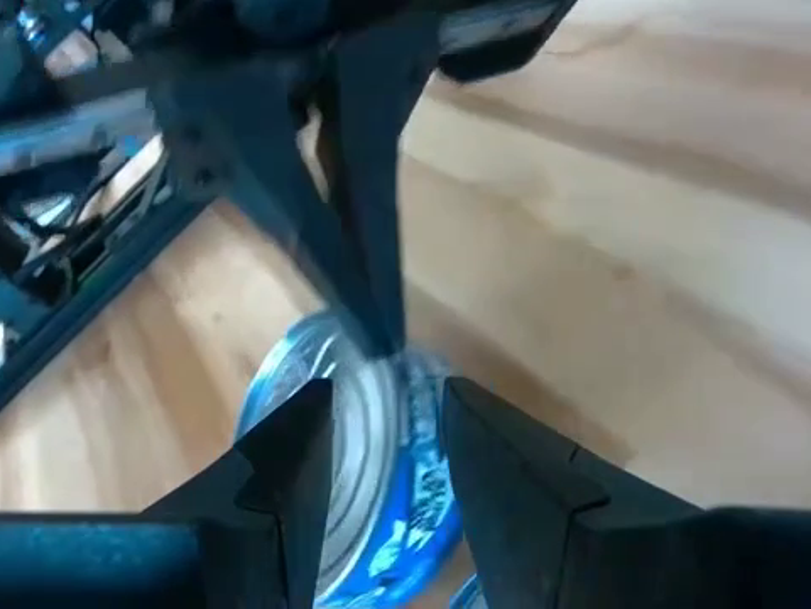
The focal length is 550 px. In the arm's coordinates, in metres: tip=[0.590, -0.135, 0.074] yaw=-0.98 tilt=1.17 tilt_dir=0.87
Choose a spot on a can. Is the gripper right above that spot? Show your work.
Can: at (392, 535)
Spot straight below the gripper: (528, 526)
Gap right in the image ≈ -0.021 m
Gap up in the image ≈ -0.011 m
Image right, in the arm's axes = (cos(yaw), sin(yaw)) = (cos(-0.98), sin(-0.98)) = (0.557, -0.830)
Image up, in the arm's axes = (-sin(yaw), cos(yaw)) = (0.830, 0.557)
Move = gap right × image right + gap up × image up = -0.021 × (0.557, -0.830) + (-0.011) × (0.830, 0.557) = (-0.021, 0.011) m
Target = tip + move = (0.590, -0.135) + (-0.021, 0.011) = (0.569, -0.124) m
Distance to move = √((-0.021)² + 0.011²) = 0.024 m
Lined up (within 0.02 m)? 0.024 ≥ 0.02, so no
